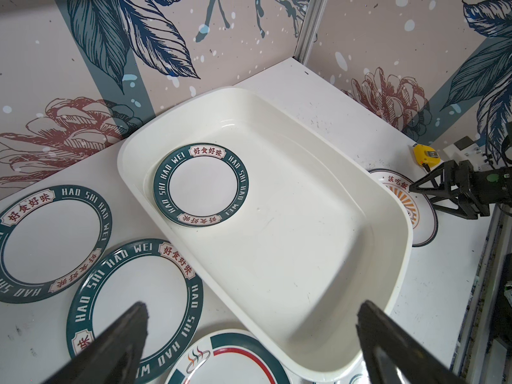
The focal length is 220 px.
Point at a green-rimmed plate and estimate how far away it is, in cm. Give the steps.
Position in the image: (201, 179)
Endpoints: (153, 193), (247, 175)
Span in pixels = sqrt((247 - 153)^2 + (193 - 175)^2) = 96 px
Real span ≈ 18.0 cm
Depth = focal length * real span / span in pixels = 220 * 18.0 / 96 = 41.2 cm
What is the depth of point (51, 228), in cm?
35.8
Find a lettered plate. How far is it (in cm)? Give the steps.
Position in the image: (143, 272)
Endpoints: (82, 283), (194, 330)
Span in pixels = sqrt((194 - 82)^2 + (330 - 283)^2) = 121 px
Real span ≈ 17.8 cm
Depth = focal length * real span / span in pixels = 220 * 17.8 / 121 = 32.4 cm
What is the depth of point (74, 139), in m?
0.42
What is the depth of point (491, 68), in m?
0.48
